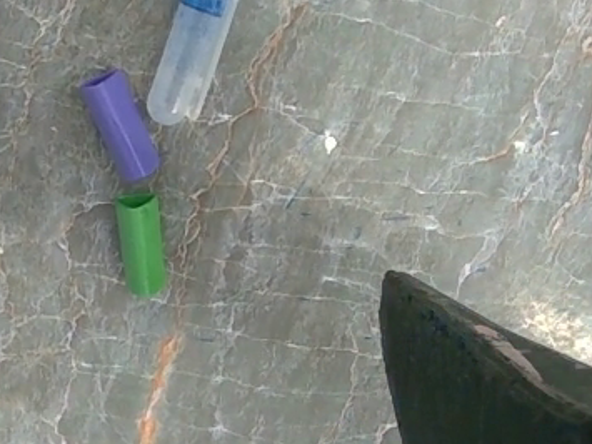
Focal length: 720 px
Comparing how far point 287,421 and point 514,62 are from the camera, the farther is point 287,421.
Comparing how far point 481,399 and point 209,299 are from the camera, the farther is point 209,299.
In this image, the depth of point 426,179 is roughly 0.230 meters.
